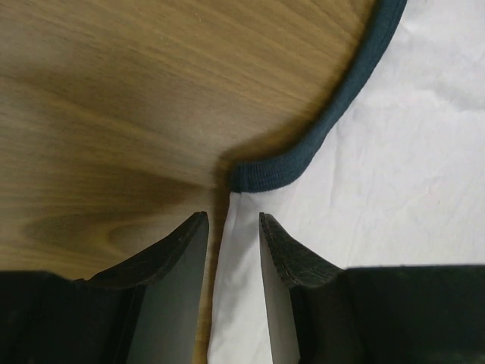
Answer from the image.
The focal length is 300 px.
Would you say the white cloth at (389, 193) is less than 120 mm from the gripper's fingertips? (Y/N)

N.

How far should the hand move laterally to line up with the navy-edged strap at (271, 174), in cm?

2.2 cm to the right.

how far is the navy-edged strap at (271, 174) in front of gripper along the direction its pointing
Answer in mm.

37 mm.

